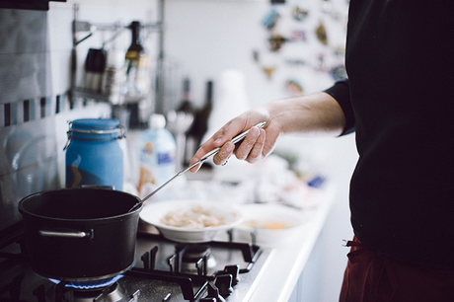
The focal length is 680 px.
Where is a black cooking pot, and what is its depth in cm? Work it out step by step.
Pixel: (80, 233)
Edge pixels: (25, 231), (135, 234)
Apparent span = √((135 - 25)² + (234 - 231)²) = 110 px
Physical span ≈ 19.0 cm
Depth = focal length · physical span / apparent span = 680 · 19.0 / 110 = 117.5 cm
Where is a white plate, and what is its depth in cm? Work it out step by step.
Pixel: (188, 233)
Edge pixels: (140, 217), (240, 220)
Apparent span = √((240 - 140)² + (220 - 217)²) = 100 px
Physical span ≈ 22.3 cm
Depth = focal length · physical span / apparent span = 680 · 22.3 / 100 = 151.6 cm
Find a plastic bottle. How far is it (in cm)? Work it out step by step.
Pixel: (156, 155)
Edge pixels: (150, 191), (161, 114)
Apparent span = √((161 - 150)² + (191 - 114)²) = 78 px
Physical span ≈ 20.8 cm
Depth = focal length · physical span / apparent span = 680 · 20.8 / 78 = 181.3 cm
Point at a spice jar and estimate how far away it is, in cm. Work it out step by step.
Pixel: (95, 153)
Edge pixels: (94, 185), (95, 118)
Apparent span = √((95 - 94)² + (185 - 118)²) = 67 px
Physical span ≈ 14.1 cm
Depth = focal length · physical span / apparent span = 680 · 14.1 / 67 = 143.1 cm
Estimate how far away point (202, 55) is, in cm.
233.9
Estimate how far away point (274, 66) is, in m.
2.283
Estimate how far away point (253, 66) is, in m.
2.301
